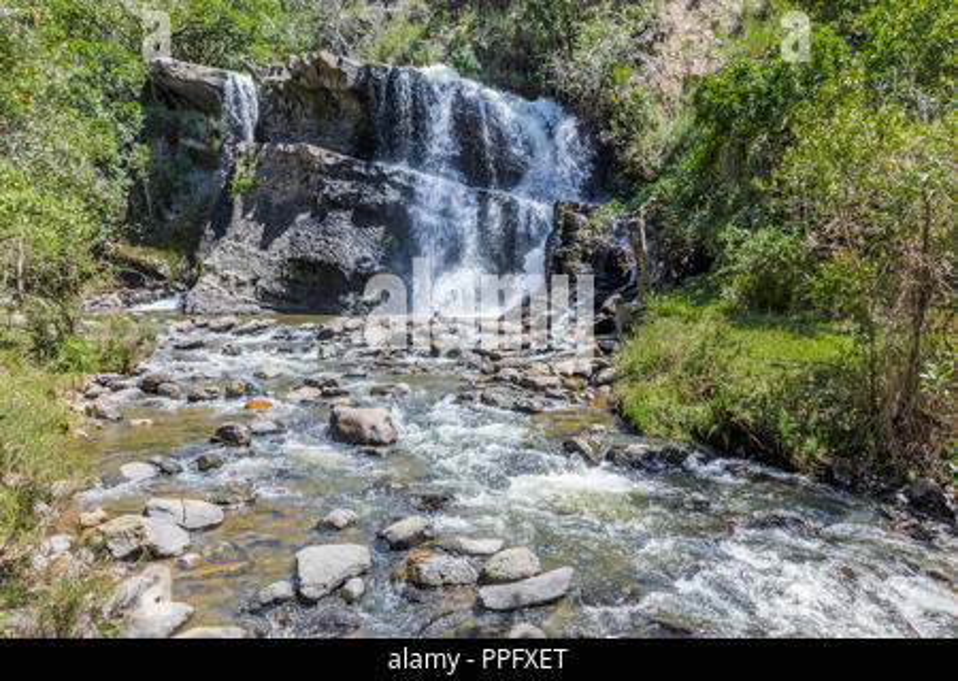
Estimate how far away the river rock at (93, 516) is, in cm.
433.4
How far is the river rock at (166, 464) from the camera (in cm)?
551.2
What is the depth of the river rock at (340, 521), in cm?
457.2
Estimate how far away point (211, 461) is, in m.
5.578
